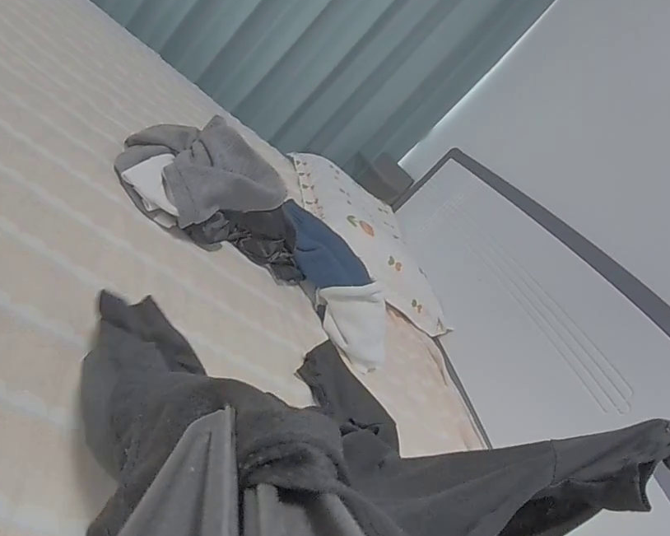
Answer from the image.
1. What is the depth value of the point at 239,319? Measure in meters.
Approximately 0.53 metres.
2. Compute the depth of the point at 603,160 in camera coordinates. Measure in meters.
About 1.05 metres.
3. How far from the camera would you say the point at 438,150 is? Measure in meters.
About 1.73 metres from the camera.
